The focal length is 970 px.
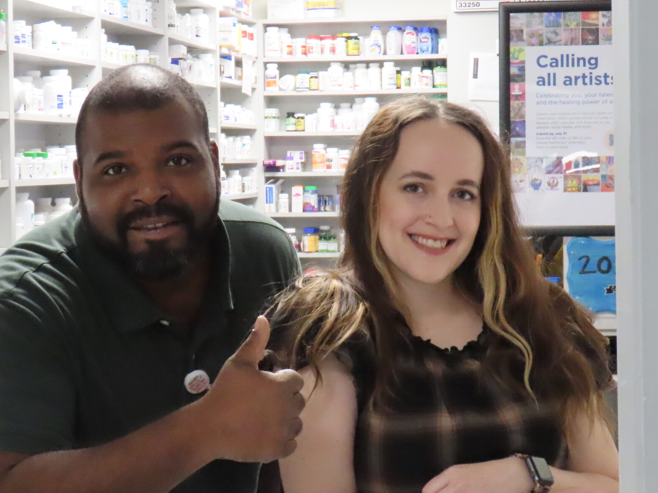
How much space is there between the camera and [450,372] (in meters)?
1.62

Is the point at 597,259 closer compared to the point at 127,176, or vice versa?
the point at 127,176

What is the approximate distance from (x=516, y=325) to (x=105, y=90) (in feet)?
2.95

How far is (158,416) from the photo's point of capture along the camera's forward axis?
1.78m

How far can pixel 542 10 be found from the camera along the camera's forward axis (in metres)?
2.83

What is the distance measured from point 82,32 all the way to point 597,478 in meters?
4.37

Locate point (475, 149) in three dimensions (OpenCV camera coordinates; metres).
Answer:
(0.27, -0.18, 1.76)

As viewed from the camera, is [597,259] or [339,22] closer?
[597,259]

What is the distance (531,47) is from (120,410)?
1.71 m

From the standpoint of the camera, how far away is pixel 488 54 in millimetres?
7234

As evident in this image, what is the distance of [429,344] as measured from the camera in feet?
5.42

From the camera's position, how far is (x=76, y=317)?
1760 millimetres

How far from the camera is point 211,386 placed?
155cm

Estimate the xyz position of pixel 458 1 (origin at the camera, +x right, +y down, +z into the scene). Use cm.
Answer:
(105, -200, 784)

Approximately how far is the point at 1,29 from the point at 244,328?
306 cm

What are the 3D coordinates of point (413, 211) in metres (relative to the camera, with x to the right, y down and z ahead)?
(0.15, -0.06, 1.68)

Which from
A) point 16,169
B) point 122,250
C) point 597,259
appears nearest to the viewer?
point 122,250

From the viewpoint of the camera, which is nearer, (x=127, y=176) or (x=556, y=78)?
(x=127, y=176)

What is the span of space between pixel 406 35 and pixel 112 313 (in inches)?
259

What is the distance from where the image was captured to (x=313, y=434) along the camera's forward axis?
1.56 meters

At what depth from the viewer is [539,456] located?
161cm

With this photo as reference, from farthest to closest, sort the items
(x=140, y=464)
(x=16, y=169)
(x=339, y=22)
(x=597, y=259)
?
(x=339, y=22)
(x=16, y=169)
(x=597, y=259)
(x=140, y=464)

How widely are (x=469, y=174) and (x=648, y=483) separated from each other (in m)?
1.13
